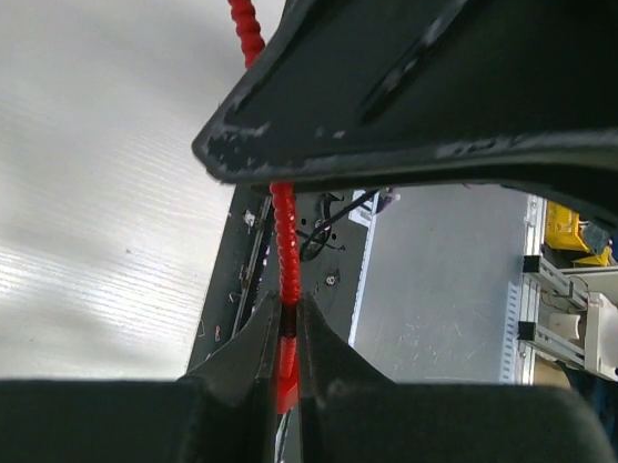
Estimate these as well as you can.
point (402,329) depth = 48.5 centimetres.
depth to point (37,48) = 26.2 centimetres.
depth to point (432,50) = 8.2 centimetres.
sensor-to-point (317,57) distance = 8.6 centimetres.
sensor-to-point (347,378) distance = 7.7 centimetres.
